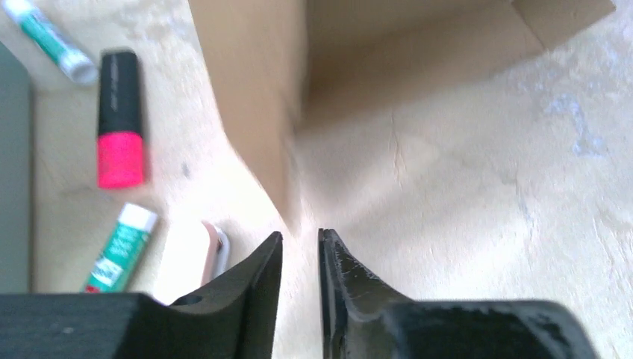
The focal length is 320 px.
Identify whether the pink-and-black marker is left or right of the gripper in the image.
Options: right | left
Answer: left
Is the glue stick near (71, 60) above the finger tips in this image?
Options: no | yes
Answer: yes
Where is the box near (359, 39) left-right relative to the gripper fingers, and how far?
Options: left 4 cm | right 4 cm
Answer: right 4 cm
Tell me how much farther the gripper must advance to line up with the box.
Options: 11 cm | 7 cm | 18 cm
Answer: 18 cm
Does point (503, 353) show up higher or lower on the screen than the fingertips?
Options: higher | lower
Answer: lower
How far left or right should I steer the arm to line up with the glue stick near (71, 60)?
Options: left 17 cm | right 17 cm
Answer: left 17 cm
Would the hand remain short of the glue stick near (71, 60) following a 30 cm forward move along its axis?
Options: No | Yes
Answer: No
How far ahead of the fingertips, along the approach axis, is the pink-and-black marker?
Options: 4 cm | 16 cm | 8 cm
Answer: 8 cm
